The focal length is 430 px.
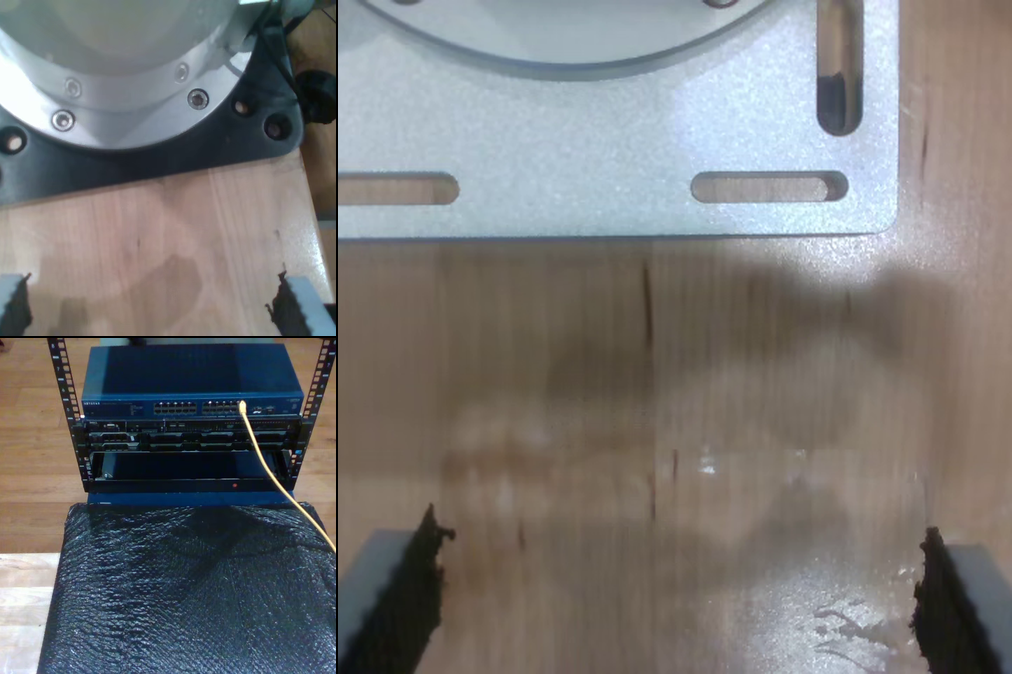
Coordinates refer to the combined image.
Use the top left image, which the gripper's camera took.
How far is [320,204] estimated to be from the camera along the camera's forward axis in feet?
3.225

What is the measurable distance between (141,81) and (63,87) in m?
0.022

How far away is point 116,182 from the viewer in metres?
0.172

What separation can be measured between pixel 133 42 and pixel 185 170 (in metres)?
0.098

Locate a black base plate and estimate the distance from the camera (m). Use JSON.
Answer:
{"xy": [115, 169], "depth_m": 0.163}

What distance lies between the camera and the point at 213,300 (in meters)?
0.179

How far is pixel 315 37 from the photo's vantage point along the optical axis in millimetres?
1039

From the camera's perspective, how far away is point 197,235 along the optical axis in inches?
7.12

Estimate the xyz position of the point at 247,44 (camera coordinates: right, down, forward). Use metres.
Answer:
(0.028, -0.043, 0.152)

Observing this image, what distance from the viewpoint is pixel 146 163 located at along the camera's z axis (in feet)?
0.538

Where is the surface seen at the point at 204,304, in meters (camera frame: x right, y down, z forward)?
(0.015, 0.057, 0.178)

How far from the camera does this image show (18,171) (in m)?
0.171

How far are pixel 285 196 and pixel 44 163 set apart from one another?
102 millimetres

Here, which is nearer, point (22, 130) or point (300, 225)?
point (22, 130)

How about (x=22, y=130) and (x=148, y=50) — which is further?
(x=22, y=130)

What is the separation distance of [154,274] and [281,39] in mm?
114

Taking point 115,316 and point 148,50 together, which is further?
point 115,316

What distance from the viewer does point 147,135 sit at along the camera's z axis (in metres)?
0.161
